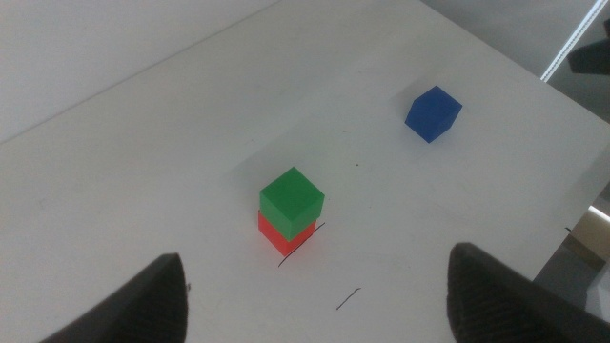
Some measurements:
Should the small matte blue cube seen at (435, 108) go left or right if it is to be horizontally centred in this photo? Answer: Left.
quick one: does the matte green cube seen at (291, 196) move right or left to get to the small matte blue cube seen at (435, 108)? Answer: Right.
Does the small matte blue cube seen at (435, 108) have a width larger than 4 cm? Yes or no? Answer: Yes.
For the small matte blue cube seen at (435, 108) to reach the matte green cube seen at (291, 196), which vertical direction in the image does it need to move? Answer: Down.
